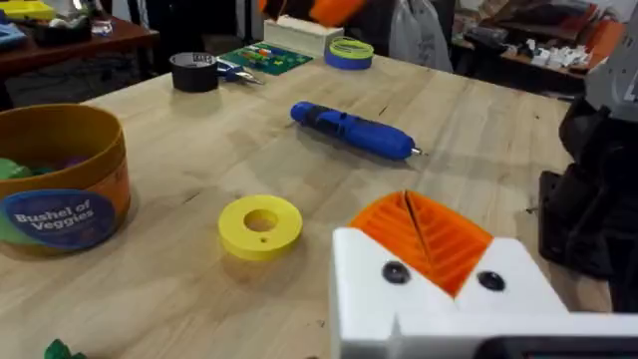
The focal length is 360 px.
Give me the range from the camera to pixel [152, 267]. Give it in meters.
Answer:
0.345 meters
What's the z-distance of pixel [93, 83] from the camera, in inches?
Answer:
112.4 inches
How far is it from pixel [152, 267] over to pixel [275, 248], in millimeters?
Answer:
118 millimeters
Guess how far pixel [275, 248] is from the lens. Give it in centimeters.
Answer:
36.0 centimeters
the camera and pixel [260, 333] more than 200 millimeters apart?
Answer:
yes
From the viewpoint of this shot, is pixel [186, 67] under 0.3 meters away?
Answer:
no
